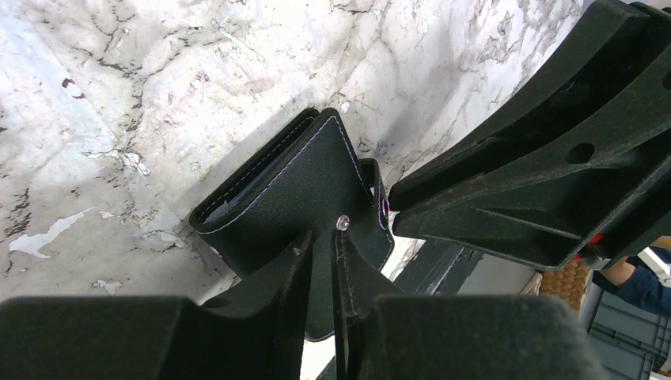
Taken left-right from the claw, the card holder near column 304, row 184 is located 0.007 meters left.
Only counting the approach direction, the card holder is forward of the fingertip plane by 0.013 meters.
